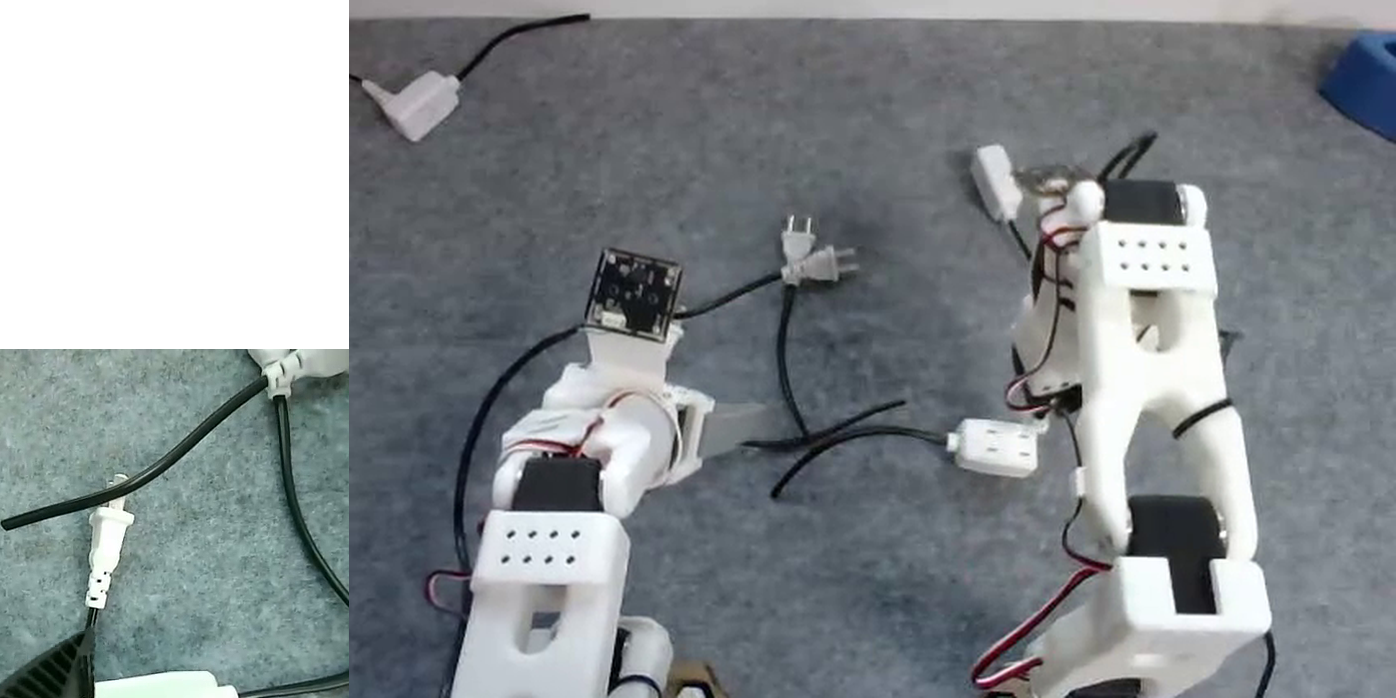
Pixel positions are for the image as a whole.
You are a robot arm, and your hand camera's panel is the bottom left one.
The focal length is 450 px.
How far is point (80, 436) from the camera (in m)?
0.204
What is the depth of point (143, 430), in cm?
20.0
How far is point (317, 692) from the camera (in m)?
0.164
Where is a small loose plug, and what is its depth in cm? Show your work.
Position in the image: (109, 540)
Edges: (85, 595), (118, 499)
Size in the image = √((118 - 85)² + (595 - 499)²) = 102 px
Actual size ≈ 4.0 cm
Depth = focal length × actual size / size in the image = 450 × 4.0 / 102 = 17.6 cm
